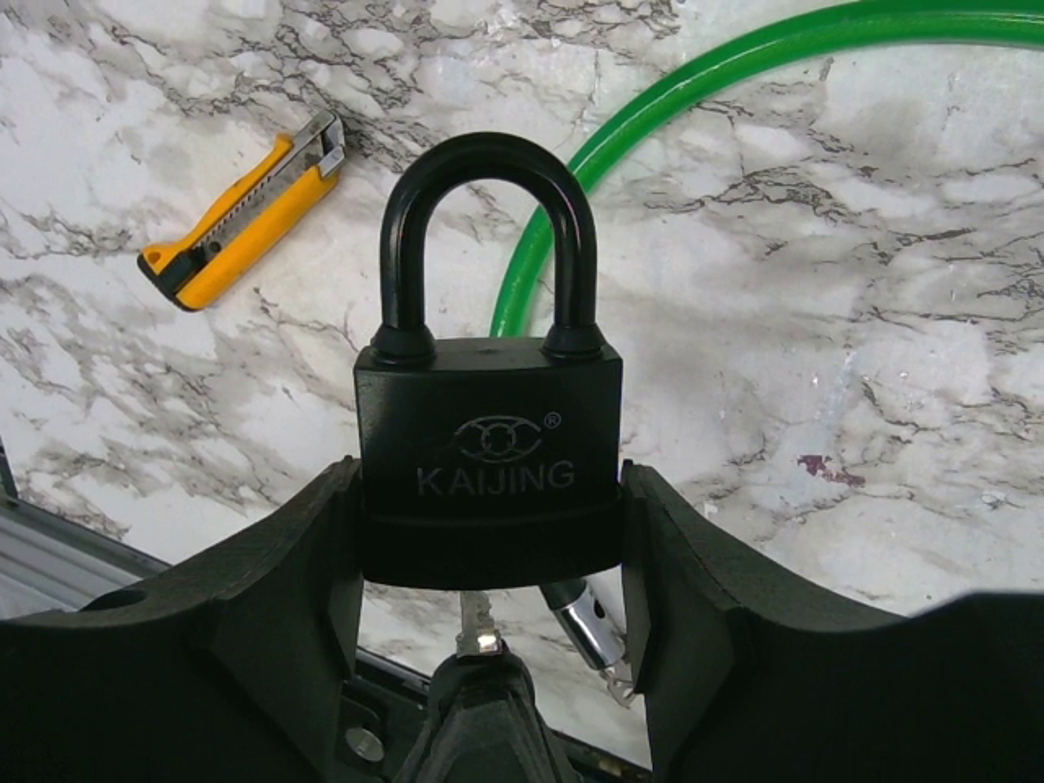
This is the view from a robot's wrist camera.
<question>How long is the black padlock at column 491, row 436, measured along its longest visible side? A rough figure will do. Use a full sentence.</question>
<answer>Based on the photo, the length of the black padlock at column 491, row 436 is estimated at 9 centimetres.</answer>
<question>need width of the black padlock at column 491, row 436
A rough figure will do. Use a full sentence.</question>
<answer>The physical width of the black padlock at column 491, row 436 comes out to 5 centimetres.</answer>
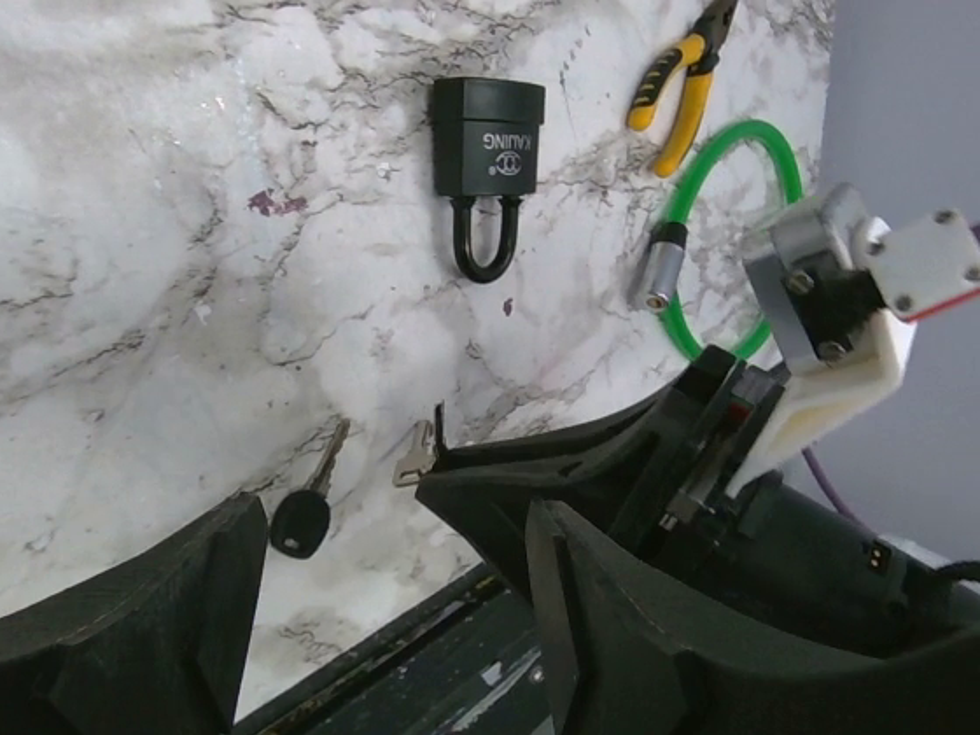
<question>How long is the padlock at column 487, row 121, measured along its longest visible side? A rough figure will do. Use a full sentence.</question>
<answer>Based on the photo, the length of the padlock at column 487, row 121 is estimated at 9 centimetres.</answer>
